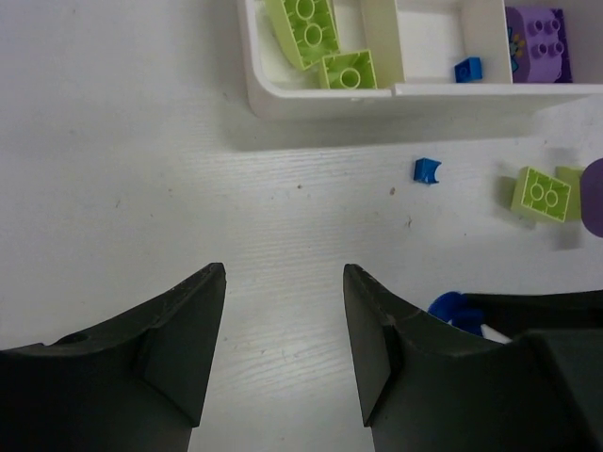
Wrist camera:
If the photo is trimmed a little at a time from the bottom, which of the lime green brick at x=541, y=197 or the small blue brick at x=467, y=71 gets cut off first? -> The lime green brick
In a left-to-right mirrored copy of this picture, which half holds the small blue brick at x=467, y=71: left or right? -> Left
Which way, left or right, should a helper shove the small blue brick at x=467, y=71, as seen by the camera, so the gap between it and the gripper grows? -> Right
